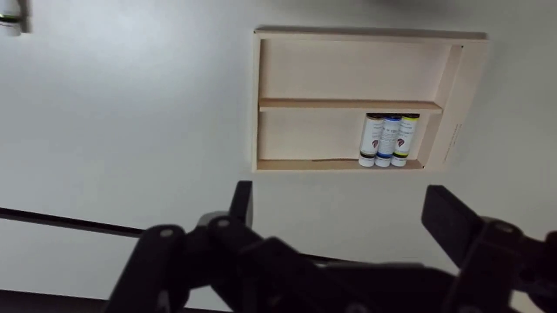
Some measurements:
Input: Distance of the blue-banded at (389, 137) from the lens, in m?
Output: About 0.429m from the camera.
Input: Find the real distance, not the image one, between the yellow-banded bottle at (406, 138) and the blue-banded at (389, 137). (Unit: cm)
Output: It's about 2.4cm.
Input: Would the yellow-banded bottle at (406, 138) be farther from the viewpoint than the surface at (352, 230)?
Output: No.
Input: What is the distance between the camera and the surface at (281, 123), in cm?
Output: Roughly 42.4cm.
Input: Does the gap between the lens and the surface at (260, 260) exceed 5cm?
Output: Yes.
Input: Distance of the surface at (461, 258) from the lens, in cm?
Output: Maybe 13.1cm.
